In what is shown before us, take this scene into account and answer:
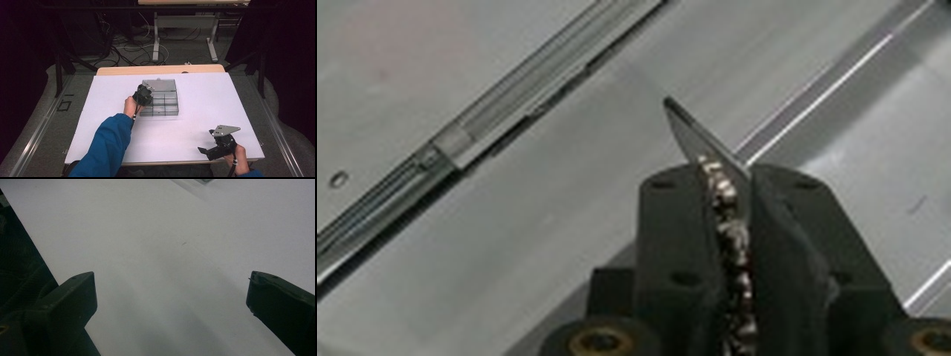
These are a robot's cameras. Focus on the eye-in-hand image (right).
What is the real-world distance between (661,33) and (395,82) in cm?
5.9

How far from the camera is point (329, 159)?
0.16 metres

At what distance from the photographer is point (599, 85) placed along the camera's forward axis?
155 millimetres

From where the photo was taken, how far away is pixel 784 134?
143mm

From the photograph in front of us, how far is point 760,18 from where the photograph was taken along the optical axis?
15.4 cm

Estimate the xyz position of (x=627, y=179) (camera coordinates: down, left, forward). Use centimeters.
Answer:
(0.0, 0.1, 14.5)

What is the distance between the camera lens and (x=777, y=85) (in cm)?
14.7

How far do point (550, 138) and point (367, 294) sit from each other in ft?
0.15

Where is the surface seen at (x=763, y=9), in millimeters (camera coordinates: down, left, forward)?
(-34, -27, 155)

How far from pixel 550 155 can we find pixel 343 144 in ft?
0.15

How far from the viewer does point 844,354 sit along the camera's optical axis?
0.08 meters

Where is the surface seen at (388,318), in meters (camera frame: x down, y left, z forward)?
(0.027, 0.046, 0.144)

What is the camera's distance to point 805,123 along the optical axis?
14.3cm

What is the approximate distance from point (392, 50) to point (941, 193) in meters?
0.12

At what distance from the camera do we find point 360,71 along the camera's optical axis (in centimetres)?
17.1

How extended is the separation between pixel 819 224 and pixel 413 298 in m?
0.09

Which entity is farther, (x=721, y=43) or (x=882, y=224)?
(x=721, y=43)

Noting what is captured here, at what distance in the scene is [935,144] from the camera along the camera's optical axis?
0.14 metres

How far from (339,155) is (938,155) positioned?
12.0cm
